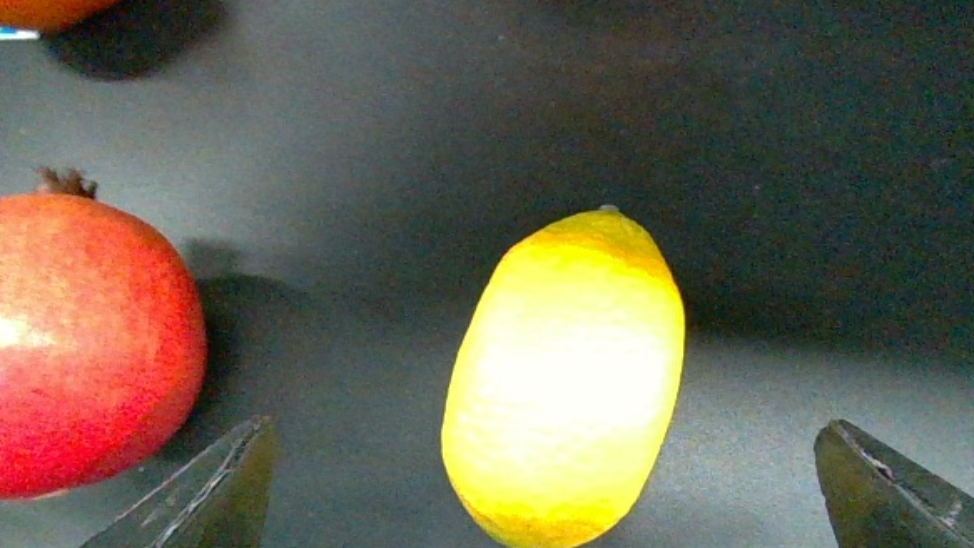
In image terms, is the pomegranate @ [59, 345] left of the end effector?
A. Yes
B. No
A

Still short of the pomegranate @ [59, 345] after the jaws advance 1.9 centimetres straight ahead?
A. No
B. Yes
B

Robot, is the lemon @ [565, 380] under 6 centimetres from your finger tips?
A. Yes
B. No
A

